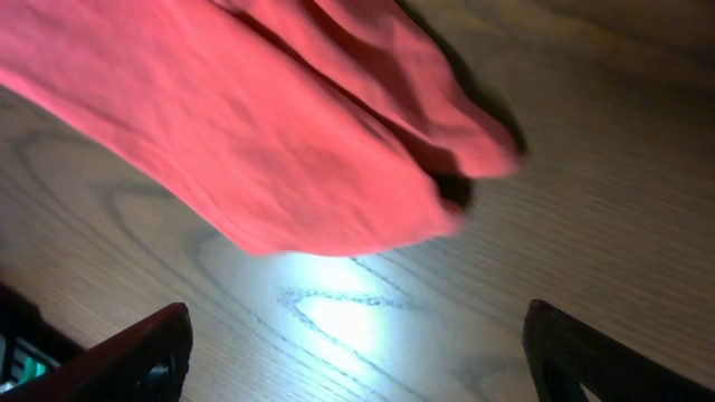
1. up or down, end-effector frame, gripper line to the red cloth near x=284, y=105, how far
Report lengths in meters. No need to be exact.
Approximately 0.03 m up.
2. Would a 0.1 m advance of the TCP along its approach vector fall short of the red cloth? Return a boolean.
True
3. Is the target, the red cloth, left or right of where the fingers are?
The red cloth? left.
